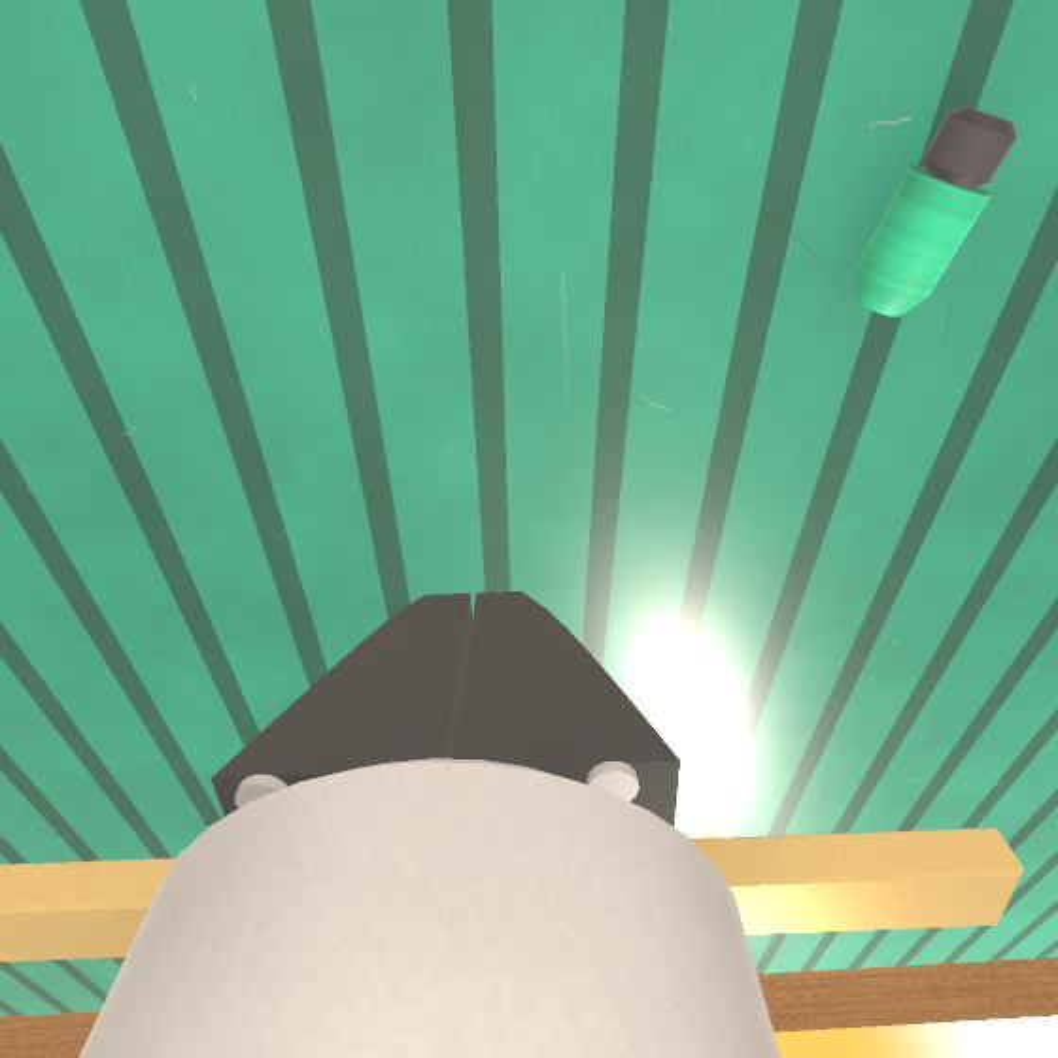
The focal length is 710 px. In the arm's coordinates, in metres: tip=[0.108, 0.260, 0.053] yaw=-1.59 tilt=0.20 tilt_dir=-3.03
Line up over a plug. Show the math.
Plug: pixel (932, 212)
Where the gripper would land: (479, 354)
Offset right in the image ~ 0.107 m
Offset up in the image ~ 0.039 m
Image right, in the arm's axes = (cos(yaw), sin(yaw)) = (cos(-1.59), sin(-1.59)) = (-0.019, -1.000)
Image up, in the arm's axes = (-sin(yaw), cos(yaw)) = (1.000, -0.019)
Move = offset right * image right + offset up * image up = 0.107 * (-0.019, -1.000) + 0.039 * (1.000, -0.019) = (0.037, -0.108) m
New position = tip + move = (0.108, 0.260) + (0.037, -0.108) = (0.145, 0.152) m
Length of the move = sqrt(0.037**2 + (-0.108)**2) = 0.114 m
Lined up before the move (within 0.02 m)? 0.114 >= 0.02, so no
